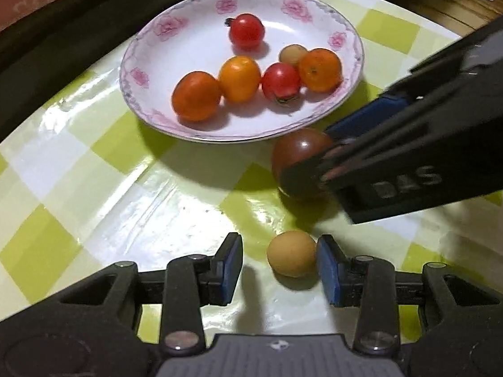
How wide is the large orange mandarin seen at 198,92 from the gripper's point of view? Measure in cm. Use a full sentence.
The estimated width of the large orange mandarin seen at 198,92 is 3.1 centimeters.

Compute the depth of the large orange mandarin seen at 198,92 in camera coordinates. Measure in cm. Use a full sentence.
The large orange mandarin seen at 198,92 sits 20.1 centimeters from the camera.

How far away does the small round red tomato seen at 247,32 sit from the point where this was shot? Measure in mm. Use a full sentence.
Relative to the camera, the small round red tomato seen at 247,32 sits at a depth of 247 millimeters.

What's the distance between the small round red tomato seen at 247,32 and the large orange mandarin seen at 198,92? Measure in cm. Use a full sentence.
Measured in 3D, the distance from the small round red tomato seen at 247,32 to the large orange mandarin seen at 198,92 is 7.9 centimeters.

